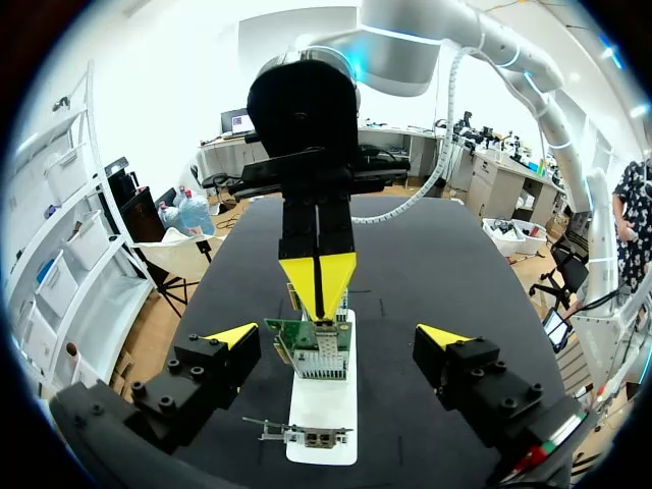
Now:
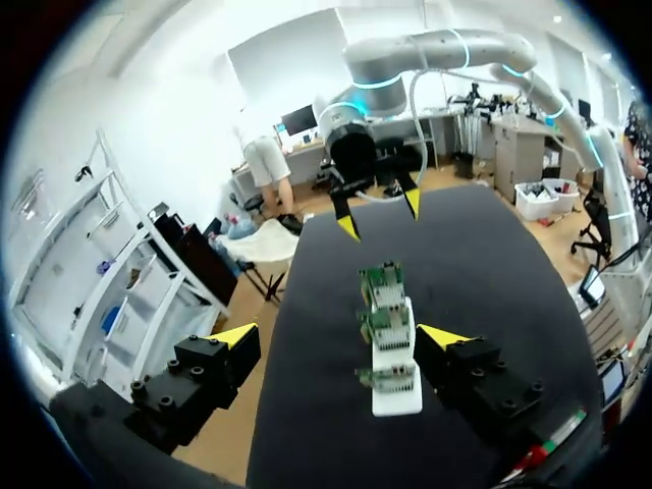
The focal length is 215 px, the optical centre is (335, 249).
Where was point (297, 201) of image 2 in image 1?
hidden
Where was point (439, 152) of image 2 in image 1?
[412, 172]
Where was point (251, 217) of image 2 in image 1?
[206, 195]
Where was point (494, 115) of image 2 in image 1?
[479, 147]
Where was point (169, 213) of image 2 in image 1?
[127, 170]
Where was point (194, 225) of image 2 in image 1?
[147, 189]
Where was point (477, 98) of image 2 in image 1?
[466, 127]
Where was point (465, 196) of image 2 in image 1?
[439, 210]
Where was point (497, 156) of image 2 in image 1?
[471, 187]
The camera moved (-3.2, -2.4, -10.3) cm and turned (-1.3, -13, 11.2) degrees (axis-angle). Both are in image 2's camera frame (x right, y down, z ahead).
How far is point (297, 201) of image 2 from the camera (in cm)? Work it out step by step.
In image 1: hidden, so can't triangulate
Estimated depth ≈ 292.2 cm
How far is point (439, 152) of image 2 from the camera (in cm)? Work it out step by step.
In image 1: (412, 172)
Lens distortion: too large to triangulate
Estimated depth ≈ 246.3 cm
